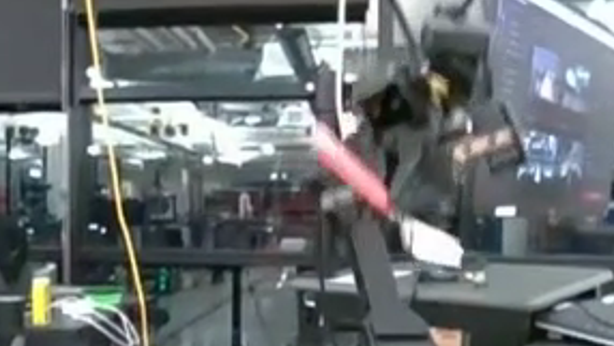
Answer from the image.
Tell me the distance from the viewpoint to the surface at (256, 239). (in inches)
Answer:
146 inches.
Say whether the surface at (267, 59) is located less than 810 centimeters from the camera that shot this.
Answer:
Yes.
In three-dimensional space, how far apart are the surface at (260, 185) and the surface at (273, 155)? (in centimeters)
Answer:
18 centimeters.
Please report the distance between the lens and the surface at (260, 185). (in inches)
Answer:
148 inches.
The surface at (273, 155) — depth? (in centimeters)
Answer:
378 centimeters.
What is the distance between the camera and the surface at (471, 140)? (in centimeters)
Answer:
56 centimeters.
